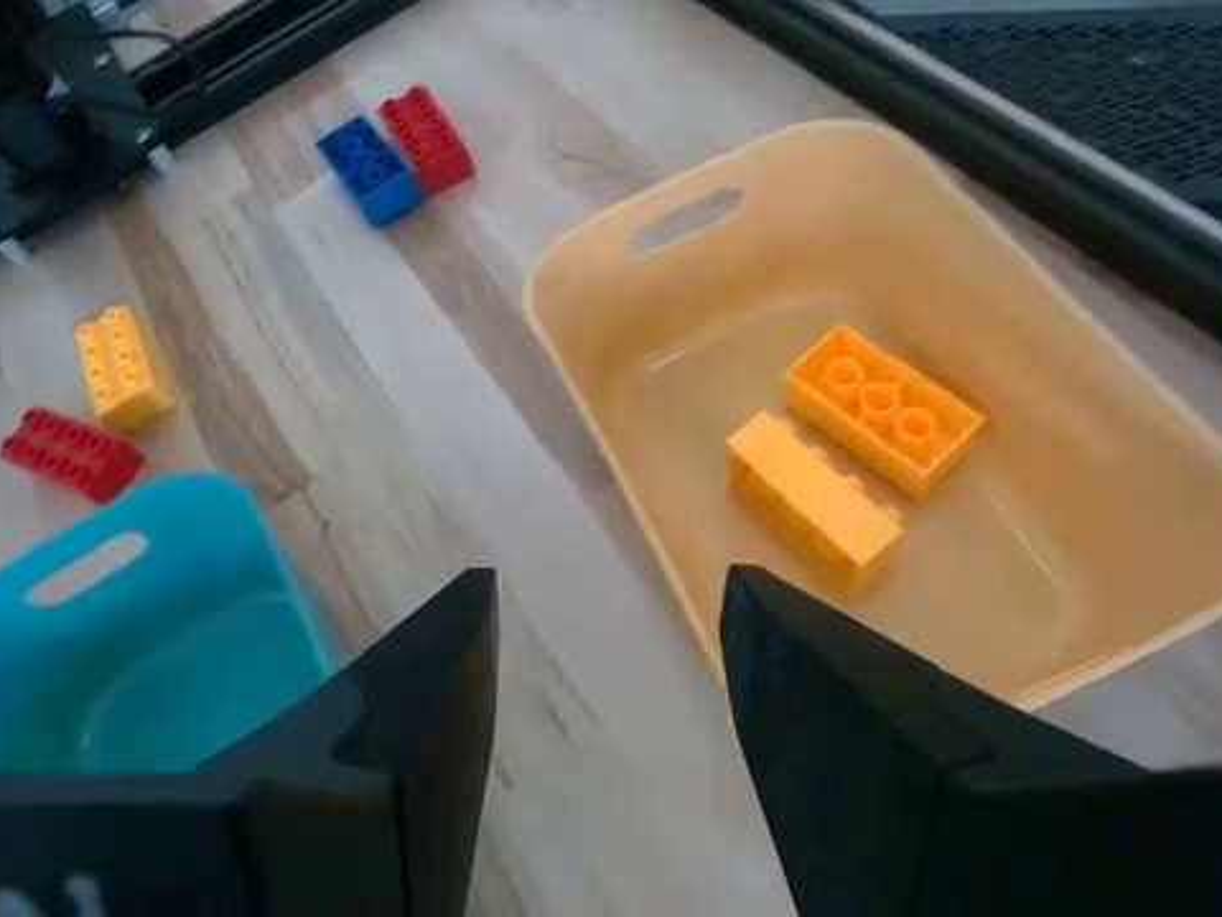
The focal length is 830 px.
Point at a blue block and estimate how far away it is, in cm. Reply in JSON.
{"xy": [372, 169], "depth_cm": 43.2}
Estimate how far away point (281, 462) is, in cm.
38.0
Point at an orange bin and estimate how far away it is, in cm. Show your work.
Location: (1085, 543)
Opposite edges: (656, 549), (1093, 319)
Span in the image = √((1093 - 656)² + (549 - 319)²) = 494 px
True span ≈ 15.8 cm
Distance = focal length · true span / span in the image = 830 · 15.8 / 494 = 26.5 cm
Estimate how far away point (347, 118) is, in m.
0.49
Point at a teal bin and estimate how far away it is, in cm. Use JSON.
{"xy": [141, 640], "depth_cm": 32.9}
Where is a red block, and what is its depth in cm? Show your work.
Location: (67, 449)
Opposite edges: (59, 482), (85, 424)
Span in the image = √((85 - 59)² + (482 - 424)²) = 64 px
True span ≈ 2.9 cm
Distance = focal length · true span / span in the image = 830 · 2.9 / 64 = 37.6 cm
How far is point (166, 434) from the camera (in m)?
0.41
